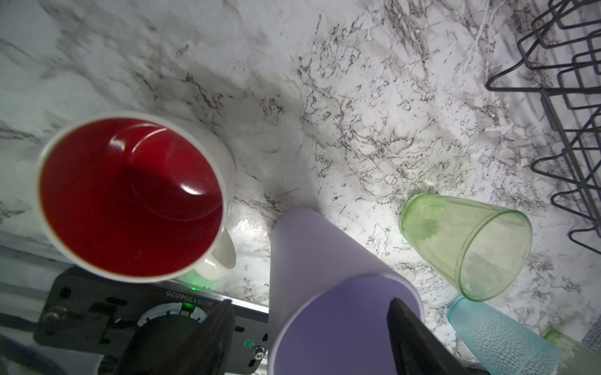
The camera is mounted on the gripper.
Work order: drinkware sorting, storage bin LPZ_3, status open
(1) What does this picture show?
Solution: It shows a close view from above of colorful cups on a marbled surface, with a gripper at the lower edge and a black wire rack in the corner.
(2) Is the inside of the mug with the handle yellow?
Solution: No, it is red.
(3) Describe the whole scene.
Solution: Several cups sit or lie on a white marble-patterned surface, including a white mug with a red inside, a lavender cup, a clear green one and a textured blue one. A black wire rack is at the upper right. Dark gripper fingers and some mechanical hardware with a green light show along the bottom.
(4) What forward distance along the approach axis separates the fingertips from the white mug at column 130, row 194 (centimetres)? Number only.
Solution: 8.5
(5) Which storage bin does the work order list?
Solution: LPZ_3
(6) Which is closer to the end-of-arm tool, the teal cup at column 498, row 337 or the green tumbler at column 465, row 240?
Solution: green tumbler
